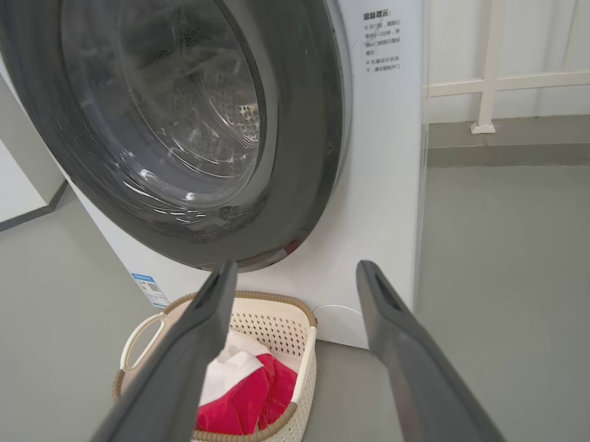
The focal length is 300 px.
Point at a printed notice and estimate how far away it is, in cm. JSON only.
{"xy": [382, 48], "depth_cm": 26.4}
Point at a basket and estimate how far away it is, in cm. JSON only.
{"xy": [270, 316], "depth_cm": 56.1}
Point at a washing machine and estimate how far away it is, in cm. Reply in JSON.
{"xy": [190, 133], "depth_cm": 46.0}
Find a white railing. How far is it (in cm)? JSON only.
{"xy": [491, 84], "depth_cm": 100.5}
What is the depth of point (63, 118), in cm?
44.0
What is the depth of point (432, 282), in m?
0.68
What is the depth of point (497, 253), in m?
0.71
